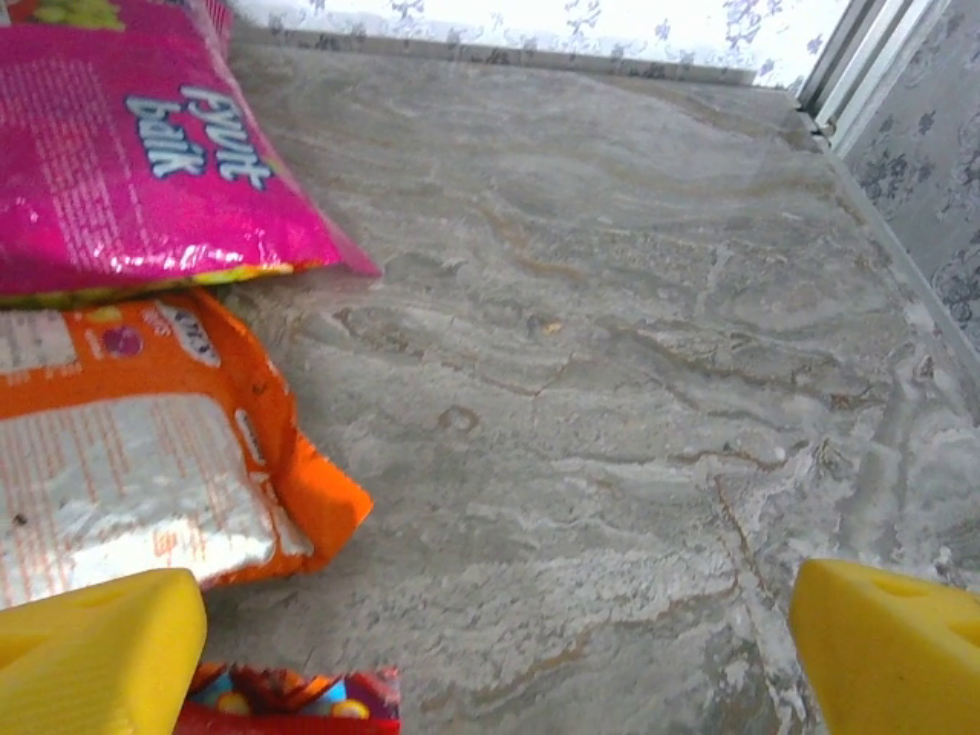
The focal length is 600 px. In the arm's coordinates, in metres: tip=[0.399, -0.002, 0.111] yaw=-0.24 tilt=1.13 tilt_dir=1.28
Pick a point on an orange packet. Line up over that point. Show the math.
Orange packet: pixel (155, 450)
Where the gripper would land: (460, 707)
Error right in the image ≈ -0.085 m
Error up in the image ≈ 0.051 m
Image right, in the arm's axes = (cos(yaw), sin(yaw)) = (cos(-0.24), sin(-0.24)) = (0.971, -0.238)
Image up, in the arm's axes = (-sin(yaw), cos(yaw)) = (0.238, 0.971)
Move = error right · image right + error up · image up = -0.085 · (0.971, -0.238) + 0.051 · (0.238, 0.971) = (-0.070, 0.070) m
Target = tip + move = (0.399, -0.002) + (-0.070, 0.070) = (0.329, 0.068) m
Distance to move = √((-0.070)² + 0.070²) = 0.099 m
Lined up before the move (within 0.02 m)? 0.099 ≥ 0.02, so no
